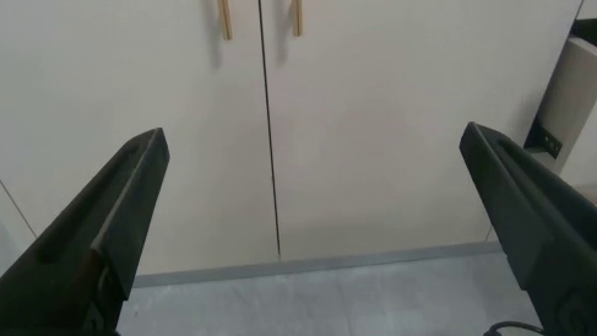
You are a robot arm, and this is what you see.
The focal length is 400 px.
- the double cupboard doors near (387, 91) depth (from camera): 538 mm.
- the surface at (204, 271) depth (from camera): 818 mm.
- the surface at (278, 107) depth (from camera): 531 mm.
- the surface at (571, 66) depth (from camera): 547 mm.
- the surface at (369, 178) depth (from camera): 636 mm.
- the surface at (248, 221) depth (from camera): 664 mm.
